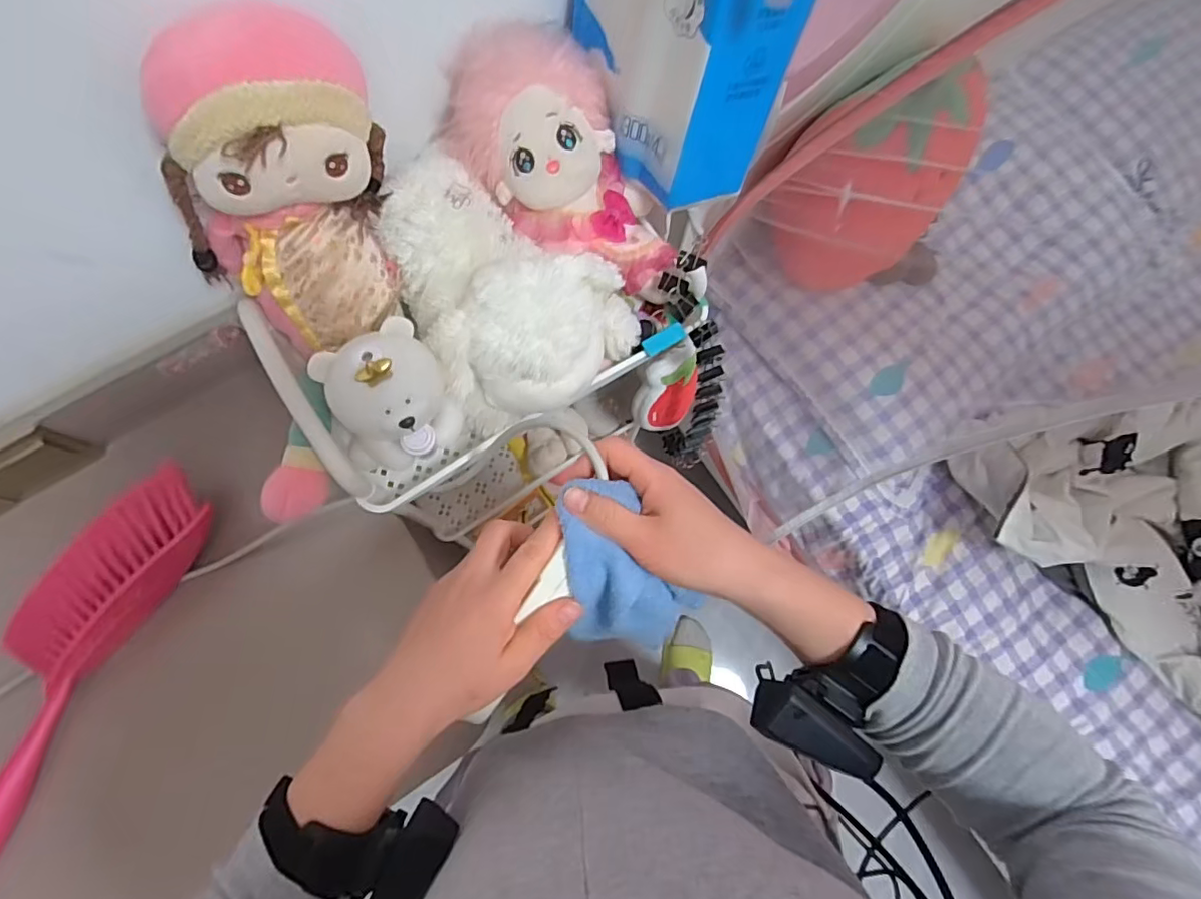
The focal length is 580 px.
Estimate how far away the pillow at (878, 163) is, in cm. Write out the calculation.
Edge pixels: (773, 249), (987, 93)
Actual span ~ 35.3 cm
Apparent span = sqrt((987 - 773)**2 + (249 - 93)**2) = 265 px
Depth = focal length * actual span / apparent span = 580 * 35.3 / 265 = 77.3 cm
